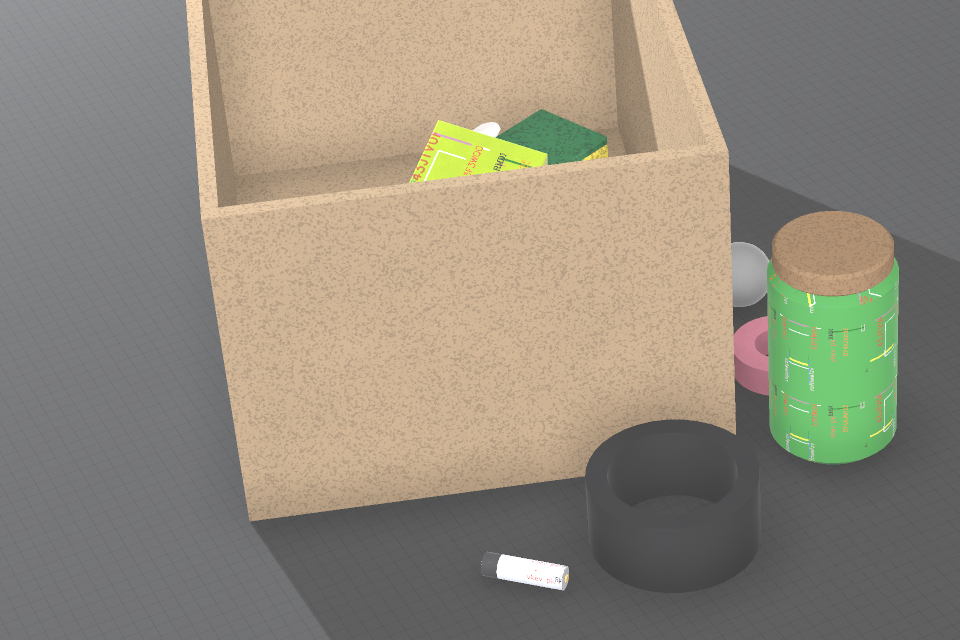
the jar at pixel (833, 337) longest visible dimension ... 0.5 ft
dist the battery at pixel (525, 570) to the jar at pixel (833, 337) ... 0.7 ft
